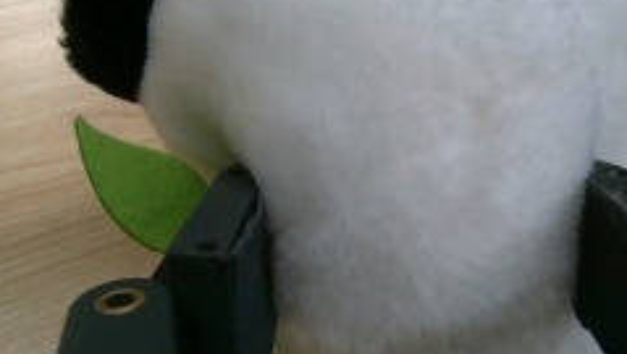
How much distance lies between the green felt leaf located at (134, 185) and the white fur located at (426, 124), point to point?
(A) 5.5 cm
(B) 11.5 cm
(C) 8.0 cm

(A)

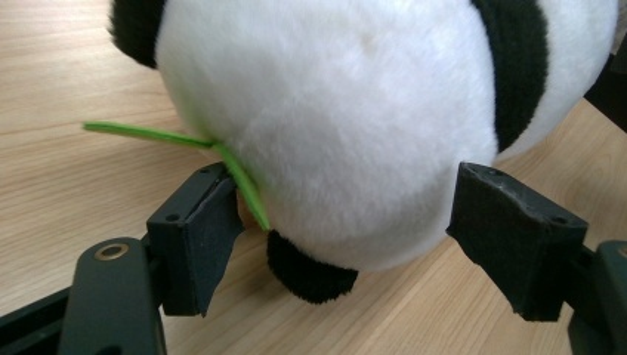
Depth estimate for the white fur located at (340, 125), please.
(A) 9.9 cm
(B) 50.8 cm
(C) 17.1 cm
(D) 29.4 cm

(A)

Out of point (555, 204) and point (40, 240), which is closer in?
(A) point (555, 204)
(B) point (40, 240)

(A)

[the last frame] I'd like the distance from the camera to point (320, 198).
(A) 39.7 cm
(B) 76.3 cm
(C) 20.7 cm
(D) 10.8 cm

(D)

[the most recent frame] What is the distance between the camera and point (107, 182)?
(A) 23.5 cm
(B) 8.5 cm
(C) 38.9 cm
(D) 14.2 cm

(D)

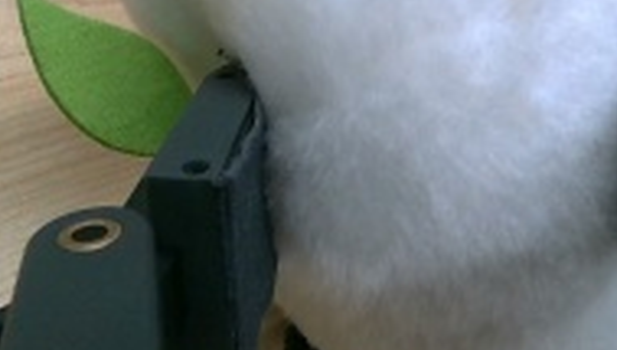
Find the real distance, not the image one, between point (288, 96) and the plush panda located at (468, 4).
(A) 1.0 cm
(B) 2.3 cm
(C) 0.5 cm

(B)

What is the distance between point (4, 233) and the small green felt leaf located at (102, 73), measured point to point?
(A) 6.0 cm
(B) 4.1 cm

(A)

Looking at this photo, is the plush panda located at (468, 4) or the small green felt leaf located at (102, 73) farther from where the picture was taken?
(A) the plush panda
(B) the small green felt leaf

(B)

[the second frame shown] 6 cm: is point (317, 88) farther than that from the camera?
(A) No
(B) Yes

(B)

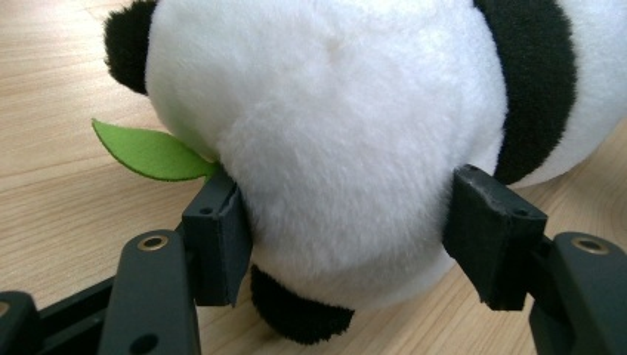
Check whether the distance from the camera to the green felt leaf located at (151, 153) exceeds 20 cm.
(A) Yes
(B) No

(B)

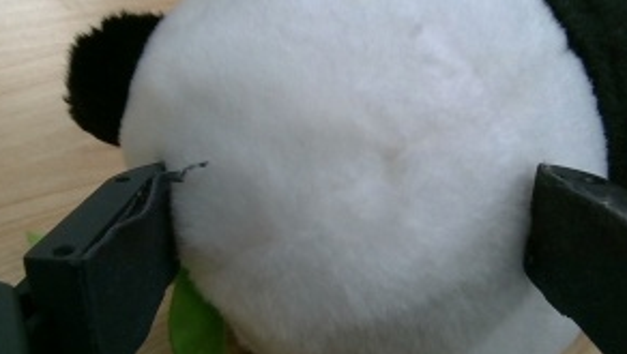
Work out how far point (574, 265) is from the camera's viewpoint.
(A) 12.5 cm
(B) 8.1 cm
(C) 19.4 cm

(B)

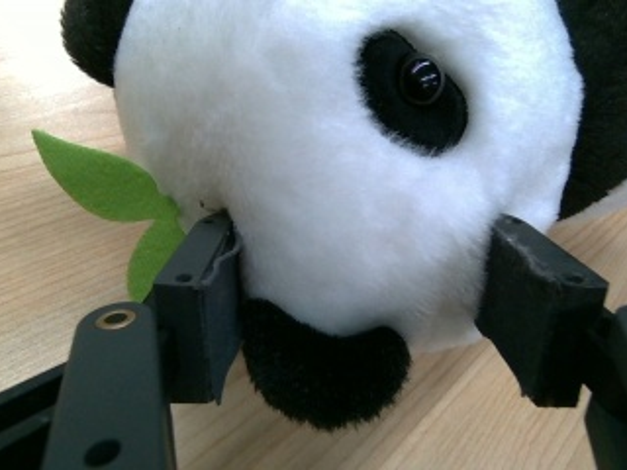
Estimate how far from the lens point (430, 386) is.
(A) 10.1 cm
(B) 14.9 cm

(B)

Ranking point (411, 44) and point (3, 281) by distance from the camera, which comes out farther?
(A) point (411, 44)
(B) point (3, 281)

(B)

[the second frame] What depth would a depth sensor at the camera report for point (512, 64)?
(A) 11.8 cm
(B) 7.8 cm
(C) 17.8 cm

(A)

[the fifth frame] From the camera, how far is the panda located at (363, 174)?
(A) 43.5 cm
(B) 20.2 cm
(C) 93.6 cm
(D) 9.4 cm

(D)

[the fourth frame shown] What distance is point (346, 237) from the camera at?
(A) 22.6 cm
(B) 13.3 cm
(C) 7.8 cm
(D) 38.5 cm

(C)

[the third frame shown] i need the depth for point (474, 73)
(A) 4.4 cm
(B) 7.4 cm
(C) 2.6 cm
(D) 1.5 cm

(B)

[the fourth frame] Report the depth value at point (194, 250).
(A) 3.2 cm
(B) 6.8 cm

(B)

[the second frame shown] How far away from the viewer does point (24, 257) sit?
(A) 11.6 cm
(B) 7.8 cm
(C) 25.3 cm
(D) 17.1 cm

(A)

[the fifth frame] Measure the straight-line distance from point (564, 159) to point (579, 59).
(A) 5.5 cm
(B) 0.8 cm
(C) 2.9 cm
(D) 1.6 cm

(C)

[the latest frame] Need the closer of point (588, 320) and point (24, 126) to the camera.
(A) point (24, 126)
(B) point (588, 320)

(B)

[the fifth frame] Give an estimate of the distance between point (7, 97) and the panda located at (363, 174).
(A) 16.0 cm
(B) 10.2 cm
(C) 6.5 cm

(A)

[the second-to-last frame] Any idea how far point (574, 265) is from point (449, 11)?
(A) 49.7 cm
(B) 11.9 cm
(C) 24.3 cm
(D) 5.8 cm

(D)

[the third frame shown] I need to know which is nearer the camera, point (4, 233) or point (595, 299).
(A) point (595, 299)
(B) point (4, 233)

(A)

